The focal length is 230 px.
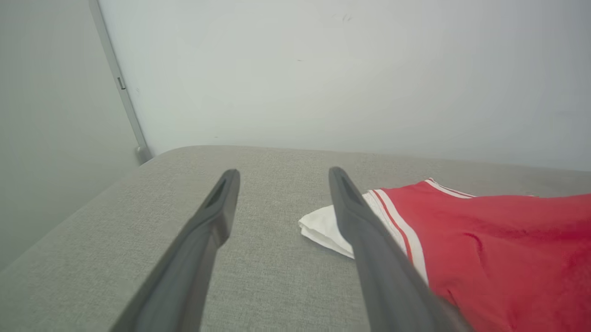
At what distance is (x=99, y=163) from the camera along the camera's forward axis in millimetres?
624

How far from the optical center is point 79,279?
0.722 feet

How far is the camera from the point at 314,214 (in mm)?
277

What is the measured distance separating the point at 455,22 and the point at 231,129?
24.74 inches

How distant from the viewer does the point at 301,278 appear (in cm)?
21.6

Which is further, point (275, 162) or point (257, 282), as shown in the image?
point (275, 162)

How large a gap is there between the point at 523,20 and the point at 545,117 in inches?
9.78

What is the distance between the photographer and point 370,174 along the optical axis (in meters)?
0.376

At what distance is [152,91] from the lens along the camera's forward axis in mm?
684

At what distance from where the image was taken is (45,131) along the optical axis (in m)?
0.488

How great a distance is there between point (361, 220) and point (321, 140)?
591 millimetres

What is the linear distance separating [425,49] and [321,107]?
0.905 feet

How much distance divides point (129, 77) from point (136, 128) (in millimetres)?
162

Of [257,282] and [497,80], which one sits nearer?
[257,282]

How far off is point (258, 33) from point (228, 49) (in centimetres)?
9.1

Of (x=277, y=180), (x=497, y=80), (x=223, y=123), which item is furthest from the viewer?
(x=223, y=123)

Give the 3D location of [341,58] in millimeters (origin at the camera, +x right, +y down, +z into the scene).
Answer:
(117, -247, 555)

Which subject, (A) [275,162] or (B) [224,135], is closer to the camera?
(A) [275,162]

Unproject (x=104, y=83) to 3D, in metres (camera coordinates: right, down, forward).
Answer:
(-0.540, -0.214, 0.623)

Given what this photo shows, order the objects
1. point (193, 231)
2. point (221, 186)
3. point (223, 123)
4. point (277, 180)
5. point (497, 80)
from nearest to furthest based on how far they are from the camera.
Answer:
1. point (193, 231)
2. point (221, 186)
3. point (277, 180)
4. point (497, 80)
5. point (223, 123)

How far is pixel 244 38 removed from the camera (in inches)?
22.52

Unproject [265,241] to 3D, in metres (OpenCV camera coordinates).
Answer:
(-0.032, 0.095, 0.254)

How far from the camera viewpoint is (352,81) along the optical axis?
22.64 inches
